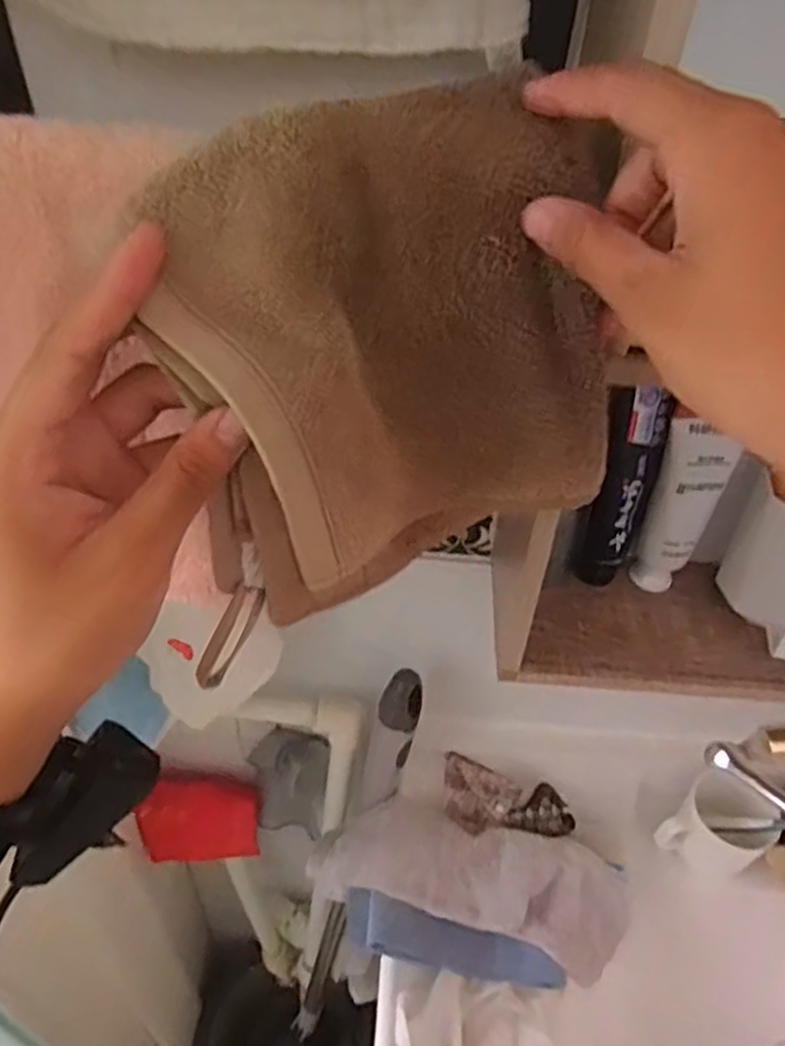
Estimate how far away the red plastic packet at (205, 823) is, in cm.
77.6
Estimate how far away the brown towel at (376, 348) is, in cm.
26.0
